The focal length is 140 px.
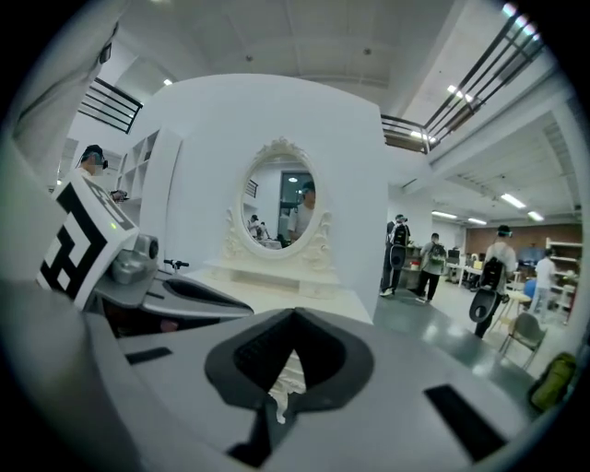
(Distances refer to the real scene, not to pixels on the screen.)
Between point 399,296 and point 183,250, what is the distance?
365.0cm

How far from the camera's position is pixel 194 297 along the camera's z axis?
0.409ft

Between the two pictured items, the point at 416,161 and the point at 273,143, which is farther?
the point at 416,161

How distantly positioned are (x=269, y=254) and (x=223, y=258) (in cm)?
30.8

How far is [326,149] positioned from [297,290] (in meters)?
0.821

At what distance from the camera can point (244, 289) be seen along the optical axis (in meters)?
0.626

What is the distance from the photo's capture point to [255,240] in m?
0.813

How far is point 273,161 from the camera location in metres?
0.782

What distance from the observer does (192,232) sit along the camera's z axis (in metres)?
0.887

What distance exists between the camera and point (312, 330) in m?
0.079

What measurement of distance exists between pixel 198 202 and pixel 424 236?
186.46 inches

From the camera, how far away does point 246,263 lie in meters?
0.773

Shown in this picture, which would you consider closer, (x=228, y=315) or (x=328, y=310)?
(x=228, y=315)

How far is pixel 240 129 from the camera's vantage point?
81.6 centimetres

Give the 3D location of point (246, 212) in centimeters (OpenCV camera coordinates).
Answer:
(-31.9, -15.7, 82.5)

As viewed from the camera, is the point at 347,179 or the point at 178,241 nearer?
the point at 347,179

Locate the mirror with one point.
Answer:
(282, 203)

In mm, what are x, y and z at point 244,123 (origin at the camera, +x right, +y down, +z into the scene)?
(-390, -841, 810)
